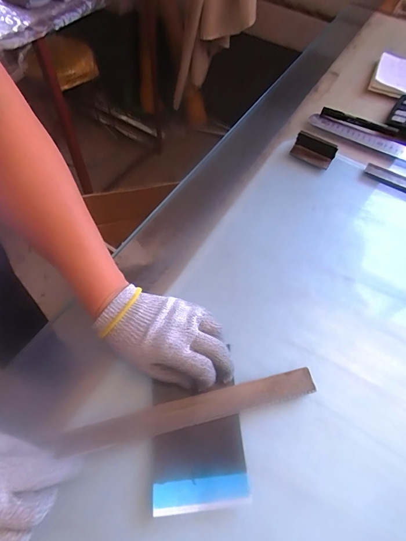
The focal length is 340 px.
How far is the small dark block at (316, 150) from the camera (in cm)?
58.3
